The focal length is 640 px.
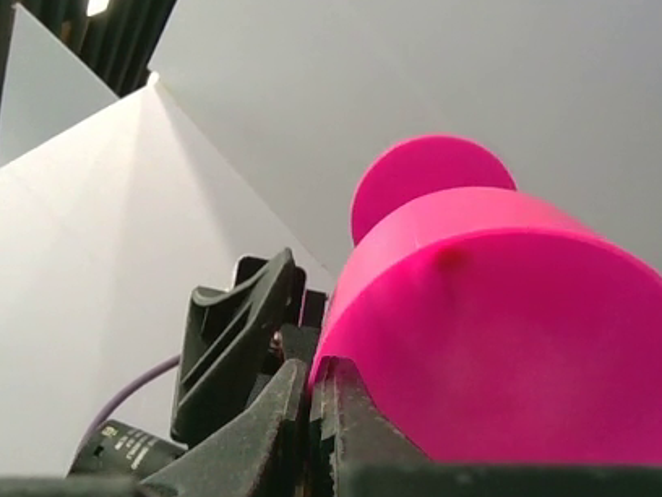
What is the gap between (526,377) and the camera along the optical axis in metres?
0.163

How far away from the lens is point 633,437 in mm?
149

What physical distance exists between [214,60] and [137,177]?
222 millimetres

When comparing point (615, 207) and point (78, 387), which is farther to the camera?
point (78, 387)

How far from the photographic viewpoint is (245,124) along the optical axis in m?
1.064

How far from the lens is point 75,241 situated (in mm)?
954

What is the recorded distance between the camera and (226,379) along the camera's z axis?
252 mm

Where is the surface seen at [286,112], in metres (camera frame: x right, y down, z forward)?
(-0.068, -0.207, 1.003)

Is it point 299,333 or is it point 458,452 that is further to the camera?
point 299,333

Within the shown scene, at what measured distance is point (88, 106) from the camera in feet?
4.023

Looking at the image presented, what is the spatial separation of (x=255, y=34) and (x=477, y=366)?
875 mm

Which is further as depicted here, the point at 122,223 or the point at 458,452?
the point at 122,223

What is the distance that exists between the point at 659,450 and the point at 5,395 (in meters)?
0.865

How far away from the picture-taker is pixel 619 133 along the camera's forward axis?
710 mm

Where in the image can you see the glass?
(526, 340)

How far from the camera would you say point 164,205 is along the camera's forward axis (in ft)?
3.420

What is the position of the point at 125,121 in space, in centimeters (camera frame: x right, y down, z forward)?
(-33.5, -20.7, 107.0)

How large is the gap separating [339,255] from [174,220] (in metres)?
0.280
